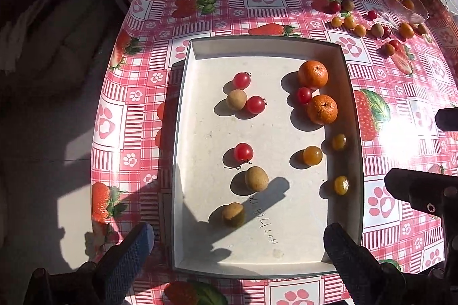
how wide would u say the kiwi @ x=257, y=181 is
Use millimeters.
I'd put it at 26 millimeters.
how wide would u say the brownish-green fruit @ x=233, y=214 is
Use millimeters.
I'd put it at 25 millimeters.
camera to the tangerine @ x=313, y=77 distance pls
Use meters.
Depth: 0.227 meters.
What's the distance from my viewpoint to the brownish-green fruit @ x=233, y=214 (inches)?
8.4 inches.
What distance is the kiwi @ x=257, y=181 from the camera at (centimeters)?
21.9 centimeters from the camera.
